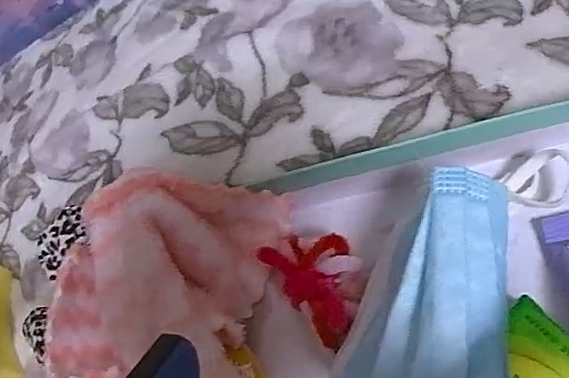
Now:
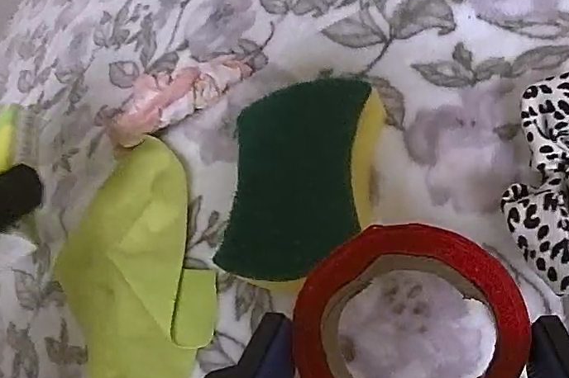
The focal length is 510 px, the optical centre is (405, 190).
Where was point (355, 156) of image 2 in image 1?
out of view
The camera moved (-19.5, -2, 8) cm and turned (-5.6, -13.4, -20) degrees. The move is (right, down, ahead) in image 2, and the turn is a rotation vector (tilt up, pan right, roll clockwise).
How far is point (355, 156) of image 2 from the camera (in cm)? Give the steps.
Same point in image 1: out of view, so can't triangulate
Estimated depth: about 22.3 cm
